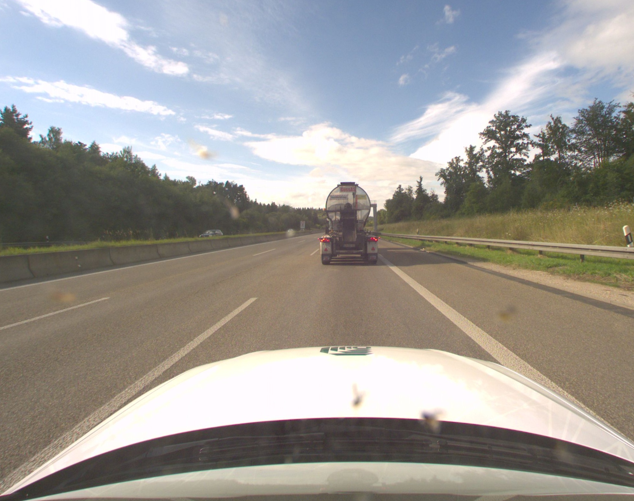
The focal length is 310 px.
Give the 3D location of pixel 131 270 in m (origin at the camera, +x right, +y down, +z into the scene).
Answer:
(-7.26, 0.75, 13.09)

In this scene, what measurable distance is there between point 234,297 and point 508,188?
2861 inches

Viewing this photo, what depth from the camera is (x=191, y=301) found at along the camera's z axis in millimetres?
7125

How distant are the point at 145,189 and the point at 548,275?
55241 millimetres

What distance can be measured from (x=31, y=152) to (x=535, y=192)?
77198 mm

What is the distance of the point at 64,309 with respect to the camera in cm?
674

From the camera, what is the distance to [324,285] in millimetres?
8548

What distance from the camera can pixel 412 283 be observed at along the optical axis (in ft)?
27.9

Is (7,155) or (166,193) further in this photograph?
(166,193)

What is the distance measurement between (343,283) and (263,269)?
4567 millimetres

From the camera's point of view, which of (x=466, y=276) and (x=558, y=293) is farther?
(x=466, y=276)

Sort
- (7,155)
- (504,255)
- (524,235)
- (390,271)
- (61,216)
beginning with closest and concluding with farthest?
(390,271) < (504,255) < (524,235) < (7,155) < (61,216)

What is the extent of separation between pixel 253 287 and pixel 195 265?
23.0 feet

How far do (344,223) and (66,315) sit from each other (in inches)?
375

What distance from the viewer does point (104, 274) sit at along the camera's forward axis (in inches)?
467

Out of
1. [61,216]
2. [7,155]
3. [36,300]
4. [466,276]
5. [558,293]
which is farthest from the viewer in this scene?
[61,216]

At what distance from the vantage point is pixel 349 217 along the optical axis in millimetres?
13412

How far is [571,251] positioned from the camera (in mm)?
9447

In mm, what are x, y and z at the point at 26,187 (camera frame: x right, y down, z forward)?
(-26928, -5940, 31130)

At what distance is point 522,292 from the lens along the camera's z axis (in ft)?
22.9

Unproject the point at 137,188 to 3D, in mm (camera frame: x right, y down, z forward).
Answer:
(-28492, -9882, 51986)

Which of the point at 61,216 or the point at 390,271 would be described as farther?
the point at 61,216

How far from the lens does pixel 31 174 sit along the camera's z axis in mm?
34212
